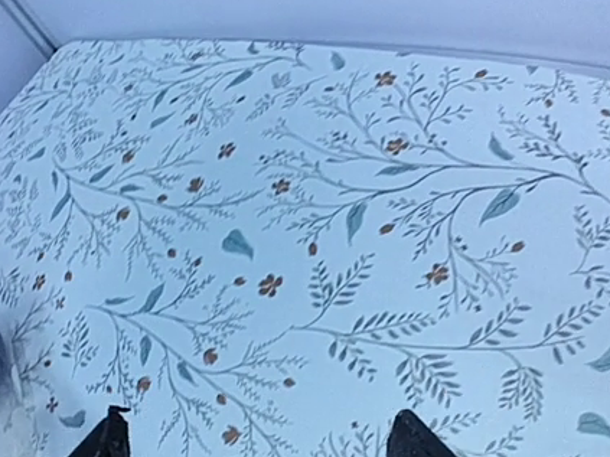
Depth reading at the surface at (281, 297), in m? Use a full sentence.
The z-distance from the camera to the surface at (281, 297) is 0.312 meters.
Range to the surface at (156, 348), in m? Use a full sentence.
The distance from the camera to the surface at (156, 348) is 0.323 meters.
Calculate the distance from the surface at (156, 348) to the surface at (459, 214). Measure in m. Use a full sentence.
The straight-line distance between the surface at (156, 348) and the surface at (459, 214) is 0.219 meters.
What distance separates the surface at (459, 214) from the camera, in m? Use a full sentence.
The surface at (459, 214) sits 0.299 meters from the camera.
